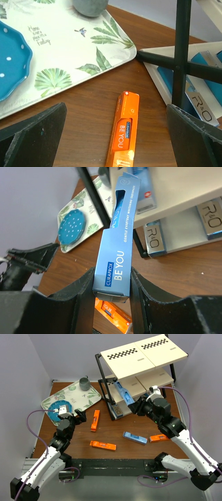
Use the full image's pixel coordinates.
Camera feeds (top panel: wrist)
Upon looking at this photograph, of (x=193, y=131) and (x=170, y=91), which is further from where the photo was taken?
(x=170, y=91)

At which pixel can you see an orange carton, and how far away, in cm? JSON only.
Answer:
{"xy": [124, 138], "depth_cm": 32.1}

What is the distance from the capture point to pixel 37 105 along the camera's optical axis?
326 mm

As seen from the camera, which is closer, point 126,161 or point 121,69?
point 126,161

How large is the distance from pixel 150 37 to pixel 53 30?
0.293 metres

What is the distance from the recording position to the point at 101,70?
408 millimetres

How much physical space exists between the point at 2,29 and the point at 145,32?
0.387 metres

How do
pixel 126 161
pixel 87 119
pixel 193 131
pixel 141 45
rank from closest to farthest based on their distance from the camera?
1. pixel 193 131
2. pixel 126 161
3. pixel 87 119
4. pixel 141 45

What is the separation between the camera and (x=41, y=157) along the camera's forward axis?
109 millimetres

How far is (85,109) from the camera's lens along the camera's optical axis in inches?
13.91

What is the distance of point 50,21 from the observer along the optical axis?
16.89 inches

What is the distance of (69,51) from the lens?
40.3 centimetres

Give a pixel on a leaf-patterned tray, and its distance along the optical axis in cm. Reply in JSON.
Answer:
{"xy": [69, 39], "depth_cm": 42.1}

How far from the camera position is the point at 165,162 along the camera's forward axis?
352mm

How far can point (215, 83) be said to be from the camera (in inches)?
18.17

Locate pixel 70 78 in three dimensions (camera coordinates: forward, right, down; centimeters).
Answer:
(36.9, -8.5, -1.0)

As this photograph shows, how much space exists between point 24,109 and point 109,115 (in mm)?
158

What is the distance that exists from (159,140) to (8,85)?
311mm

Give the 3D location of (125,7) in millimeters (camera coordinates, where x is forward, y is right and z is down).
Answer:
(602, 52, -266)
